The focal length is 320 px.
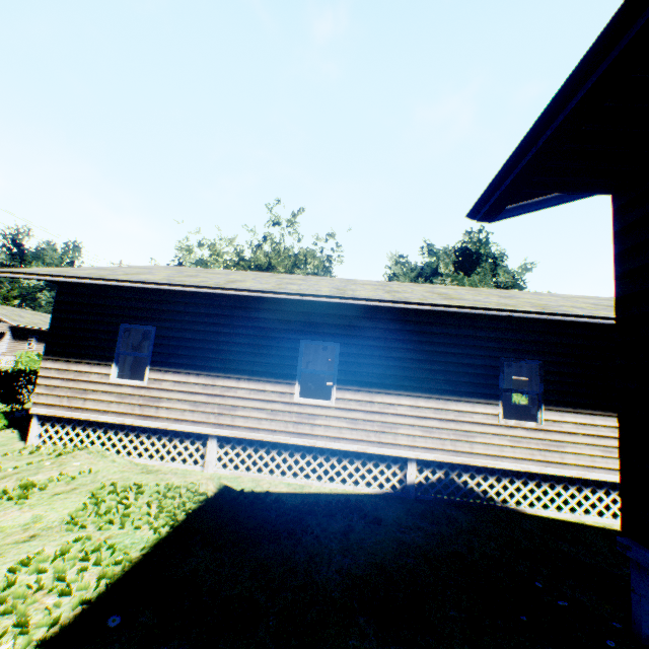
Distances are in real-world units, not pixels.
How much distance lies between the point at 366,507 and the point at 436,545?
10.3ft

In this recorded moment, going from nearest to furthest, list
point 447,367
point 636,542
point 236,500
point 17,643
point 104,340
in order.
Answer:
point 17,643, point 636,542, point 236,500, point 447,367, point 104,340

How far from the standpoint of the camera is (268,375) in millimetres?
8414

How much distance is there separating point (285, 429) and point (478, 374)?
4987 millimetres

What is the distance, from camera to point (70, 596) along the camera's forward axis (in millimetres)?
2670

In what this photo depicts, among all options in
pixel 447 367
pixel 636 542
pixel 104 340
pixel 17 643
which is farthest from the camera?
pixel 104 340

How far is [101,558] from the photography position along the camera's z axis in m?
3.13

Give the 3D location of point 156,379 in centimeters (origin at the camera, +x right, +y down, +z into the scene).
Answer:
(-446, 147, 862)

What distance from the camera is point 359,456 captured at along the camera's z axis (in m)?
8.05

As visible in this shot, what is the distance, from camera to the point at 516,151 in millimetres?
2965

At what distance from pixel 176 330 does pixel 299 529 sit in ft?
21.0

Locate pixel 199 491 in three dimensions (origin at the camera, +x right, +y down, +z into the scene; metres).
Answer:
(-2.00, 2.66, 5.18)

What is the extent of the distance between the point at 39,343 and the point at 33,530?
4563 cm

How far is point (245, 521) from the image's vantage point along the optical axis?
4.08 meters

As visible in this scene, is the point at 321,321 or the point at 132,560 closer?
the point at 132,560

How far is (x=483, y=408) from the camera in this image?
7906 millimetres

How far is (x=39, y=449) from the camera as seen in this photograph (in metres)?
8.12

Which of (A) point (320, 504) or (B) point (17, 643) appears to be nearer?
(B) point (17, 643)

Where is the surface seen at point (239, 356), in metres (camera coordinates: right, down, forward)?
(-2.23, 0.84, 8.54)

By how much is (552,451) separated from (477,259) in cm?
8121

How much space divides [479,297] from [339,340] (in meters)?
4.25

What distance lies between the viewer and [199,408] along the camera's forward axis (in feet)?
27.6

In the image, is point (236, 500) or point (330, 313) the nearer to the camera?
point (236, 500)
